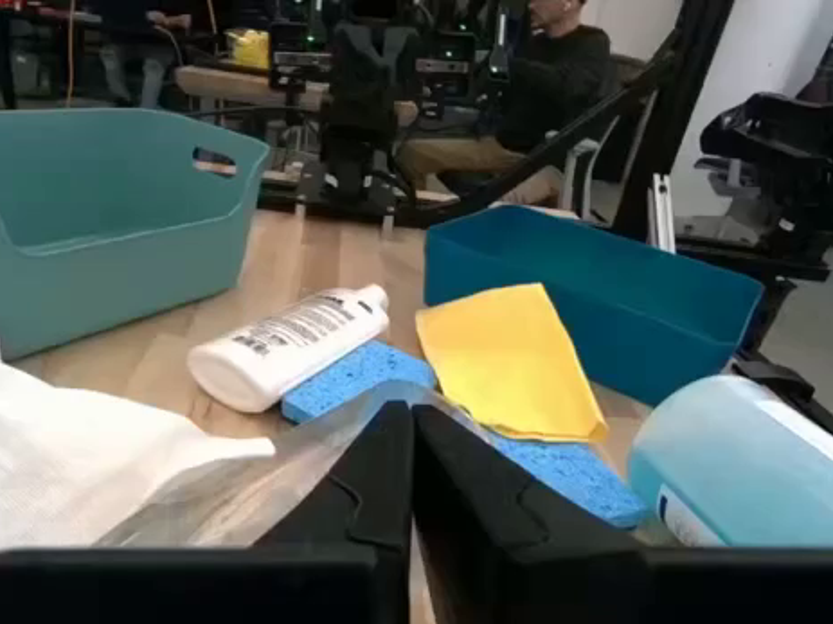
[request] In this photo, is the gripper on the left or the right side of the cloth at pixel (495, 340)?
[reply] left
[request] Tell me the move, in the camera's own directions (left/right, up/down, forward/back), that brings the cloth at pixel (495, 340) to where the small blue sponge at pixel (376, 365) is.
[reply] left: 3.4 inches / down: 0.7 inches / back: 0.9 inches
